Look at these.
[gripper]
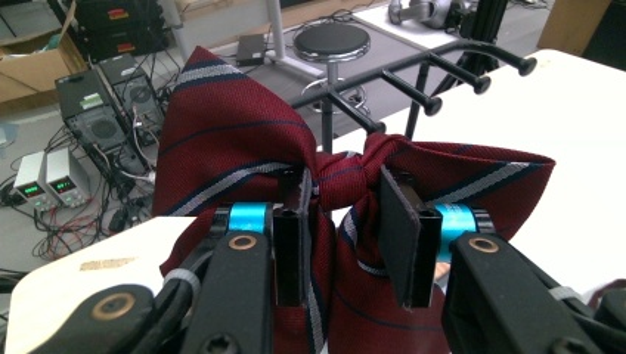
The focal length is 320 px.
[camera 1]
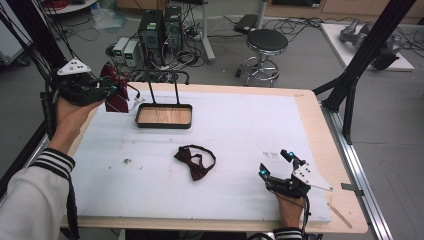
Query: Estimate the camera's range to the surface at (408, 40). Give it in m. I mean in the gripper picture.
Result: 2.21m.
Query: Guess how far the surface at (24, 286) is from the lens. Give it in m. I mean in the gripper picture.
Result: 0.35m.
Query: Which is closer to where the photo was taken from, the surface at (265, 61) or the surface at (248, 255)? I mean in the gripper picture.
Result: The surface at (248, 255).
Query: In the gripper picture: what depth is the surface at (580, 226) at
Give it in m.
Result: 0.34m.
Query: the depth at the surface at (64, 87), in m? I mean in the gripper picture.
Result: 1.29m.
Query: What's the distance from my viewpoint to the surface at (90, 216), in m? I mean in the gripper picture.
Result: 1.28m.
